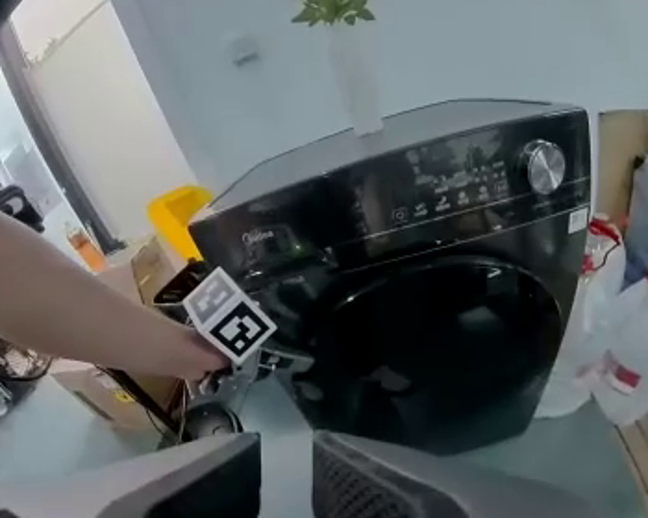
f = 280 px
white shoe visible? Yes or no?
no
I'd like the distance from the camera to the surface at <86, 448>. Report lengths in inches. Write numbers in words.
thirty-six inches
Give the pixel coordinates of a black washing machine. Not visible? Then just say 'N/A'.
<428, 293>
